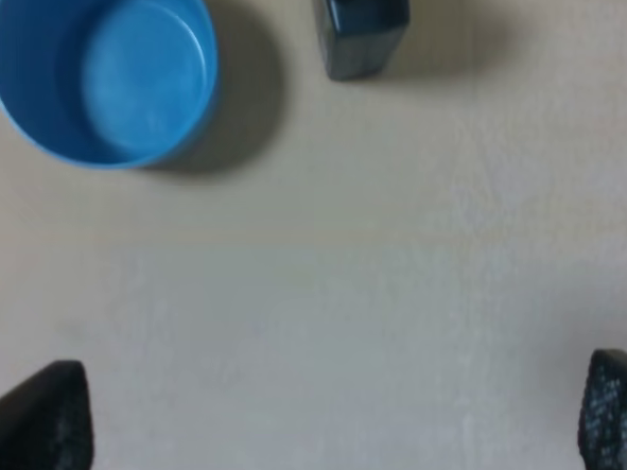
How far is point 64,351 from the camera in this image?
1.281 feet

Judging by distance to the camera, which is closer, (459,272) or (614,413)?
(614,413)

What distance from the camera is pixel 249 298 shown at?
0.392 meters

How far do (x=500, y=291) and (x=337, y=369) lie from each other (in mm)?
110

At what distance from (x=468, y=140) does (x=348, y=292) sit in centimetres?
11.7

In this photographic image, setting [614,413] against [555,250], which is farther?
[555,250]

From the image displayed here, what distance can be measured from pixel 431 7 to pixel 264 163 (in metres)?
0.135

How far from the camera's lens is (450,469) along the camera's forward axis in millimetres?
398

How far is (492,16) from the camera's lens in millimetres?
388

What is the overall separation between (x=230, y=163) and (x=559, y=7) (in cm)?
21.7

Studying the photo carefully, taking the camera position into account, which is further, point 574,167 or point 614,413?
point 574,167

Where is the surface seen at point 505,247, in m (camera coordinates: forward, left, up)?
(0.394, -0.117, -0.008)

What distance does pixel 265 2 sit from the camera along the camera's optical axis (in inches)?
15.12

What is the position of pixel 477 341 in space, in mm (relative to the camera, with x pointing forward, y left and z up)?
(396, -101, -65)

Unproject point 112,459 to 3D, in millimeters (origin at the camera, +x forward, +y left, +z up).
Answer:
(394, 121, -136)

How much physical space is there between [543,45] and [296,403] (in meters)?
0.262

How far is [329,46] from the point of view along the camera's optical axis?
0.318 meters

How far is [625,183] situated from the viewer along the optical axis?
0.395m

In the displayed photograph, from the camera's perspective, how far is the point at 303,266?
0.392 metres

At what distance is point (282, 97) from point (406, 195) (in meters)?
0.095

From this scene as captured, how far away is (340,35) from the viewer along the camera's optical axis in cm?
28.3
